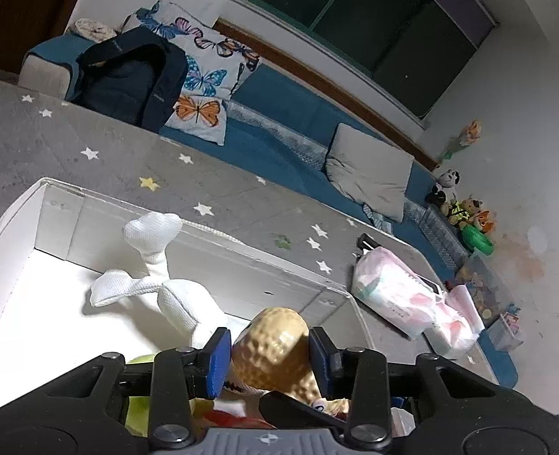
How far back from the lens is the wrapped tissue pack at (x=395, y=298) (meters)? Number only. 0.42
what depth is pixel (x=360, y=4) at
Answer in meters. Number only. 2.14
Could you estimate how far the blue sofa at (x=282, y=125) is from the camera (meters)? Number only. 1.83
Compute the depth of the white bone-shaped cloth toy at (x=149, y=280) in camera coordinates. Answer in meters. Number only. 0.21
What's the straight distance from the wrapped tissue pack at (x=395, y=298) over to the butterfly pillow at (x=203, y=75) (meters)? Number only. 1.30
does the butterfly pillow at (x=203, y=75) exceed 0.7 m in distance from the camera yes
Could you estimate how far the tan peanut-shaped toy at (x=273, y=348) is from the camera (meters)? Number only. 0.14
